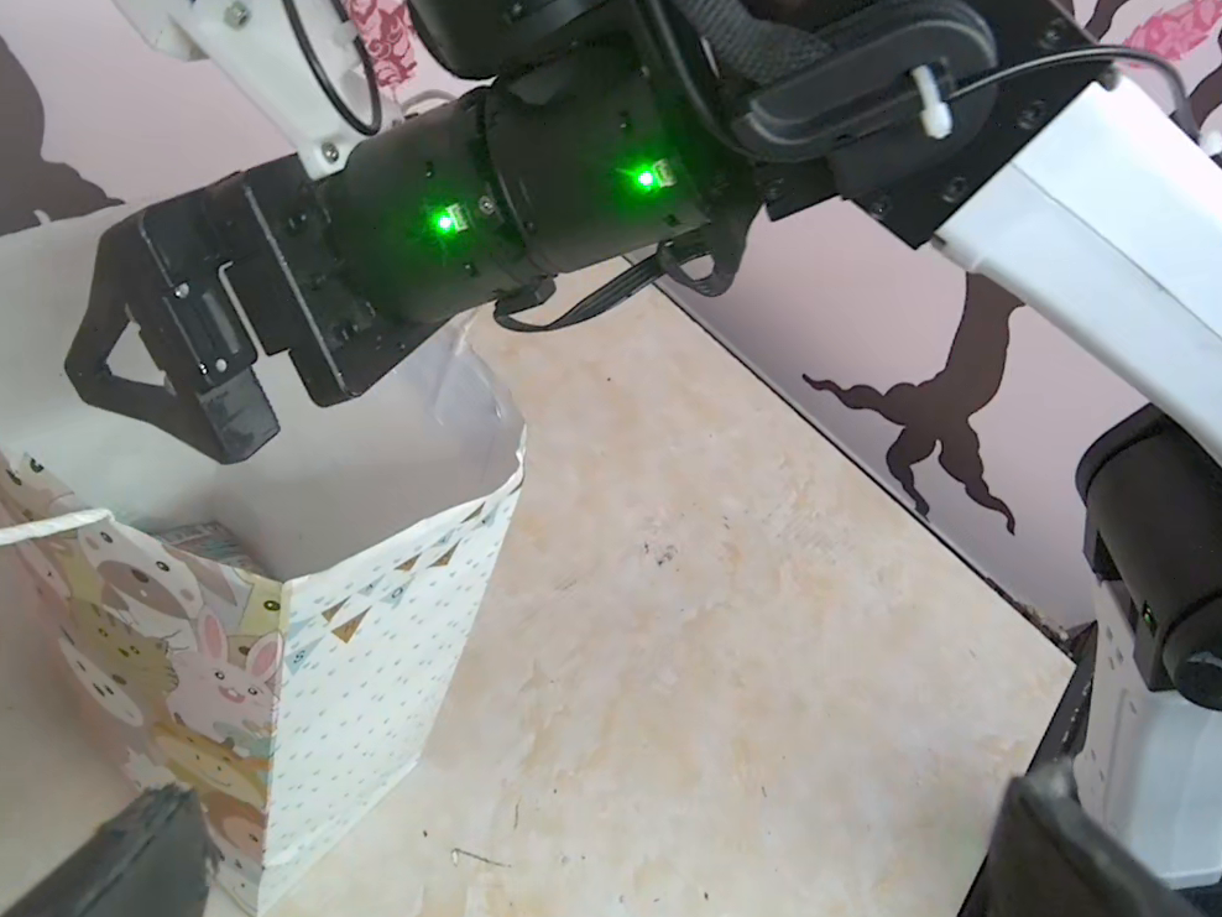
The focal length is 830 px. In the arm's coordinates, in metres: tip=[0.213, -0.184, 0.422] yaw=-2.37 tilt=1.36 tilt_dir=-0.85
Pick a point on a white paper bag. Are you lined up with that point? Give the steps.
White paper bag: at (367, 632)
Going straight down, the gripper lands: below the picture
Gap right in the picture ≈ -0.030 m
Gap up in the picture ≈ 0.151 m
Picture right, in the arm's axes = (cos(yaw), sin(yaw)) = (cos(-2.37), sin(-2.37)) = (-0.717, -0.697)
Picture up, in the arm's axes = (-sin(yaw), cos(yaw)) = (0.697, -0.717)
Move = gap right * picture right + gap up * picture up = -0.030 * (-0.717, -0.697) + 0.151 * (0.697, -0.717) = (0.127, -0.087) m
New position = tip + move = (0.213, -0.184) + (0.127, -0.087) = (0.340, -0.271) m
Distance to move = sqrt(0.127^2 + (-0.087)^2) = 0.154 m
Lined up (within 0.02 m)? 0.154 >= 0.02, so no
